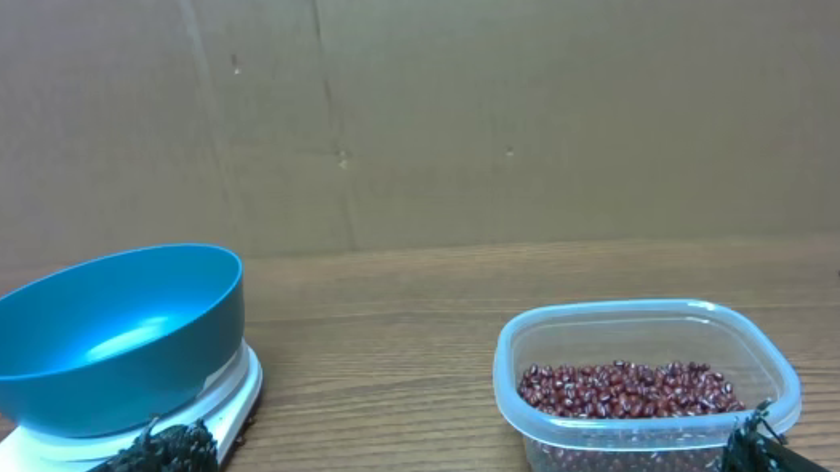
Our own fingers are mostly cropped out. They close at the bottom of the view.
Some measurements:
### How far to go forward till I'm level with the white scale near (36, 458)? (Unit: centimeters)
16.9 cm

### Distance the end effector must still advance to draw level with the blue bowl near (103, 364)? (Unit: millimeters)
156 mm

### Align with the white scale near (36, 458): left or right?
left

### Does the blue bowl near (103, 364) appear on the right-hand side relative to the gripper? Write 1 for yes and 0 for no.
0

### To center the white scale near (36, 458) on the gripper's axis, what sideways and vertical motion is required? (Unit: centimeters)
27.3 cm left / 17.4 cm down

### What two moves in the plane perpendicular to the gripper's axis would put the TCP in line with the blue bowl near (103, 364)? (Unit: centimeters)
19.8 cm left / 9.3 cm down

